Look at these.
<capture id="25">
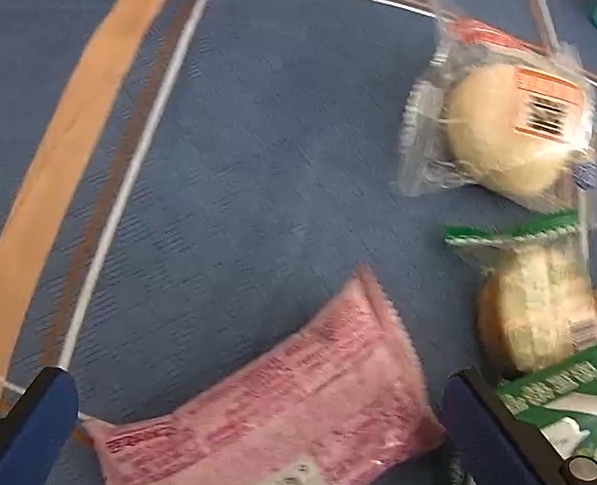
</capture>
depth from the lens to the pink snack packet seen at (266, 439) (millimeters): 107
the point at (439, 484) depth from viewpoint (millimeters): 139
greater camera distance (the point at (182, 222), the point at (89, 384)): point at (182, 222)
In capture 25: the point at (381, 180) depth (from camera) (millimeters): 175
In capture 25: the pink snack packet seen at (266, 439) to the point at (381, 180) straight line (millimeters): 109
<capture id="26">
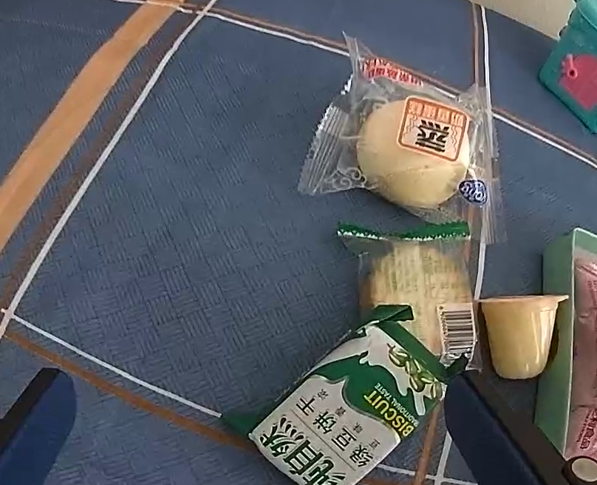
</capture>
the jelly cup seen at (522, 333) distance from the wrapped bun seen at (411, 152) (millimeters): 96
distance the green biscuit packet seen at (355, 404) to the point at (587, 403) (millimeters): 120
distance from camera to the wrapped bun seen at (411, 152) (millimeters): 200
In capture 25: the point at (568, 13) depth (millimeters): 248
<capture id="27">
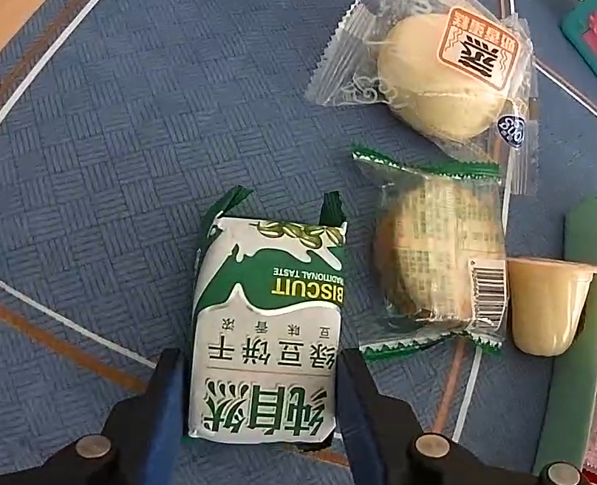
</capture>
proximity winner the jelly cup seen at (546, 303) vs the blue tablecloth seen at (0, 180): blue tablecloth
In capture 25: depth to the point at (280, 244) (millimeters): 161
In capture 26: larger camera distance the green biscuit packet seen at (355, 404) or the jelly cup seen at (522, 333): jelly cup
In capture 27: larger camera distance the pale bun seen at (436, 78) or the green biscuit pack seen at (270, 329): pale bun
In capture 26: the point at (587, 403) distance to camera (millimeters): 171
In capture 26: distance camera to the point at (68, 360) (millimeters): 161
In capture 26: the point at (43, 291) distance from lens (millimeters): 170
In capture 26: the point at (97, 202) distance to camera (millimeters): 195
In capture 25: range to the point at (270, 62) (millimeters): 189
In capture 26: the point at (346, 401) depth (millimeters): 147
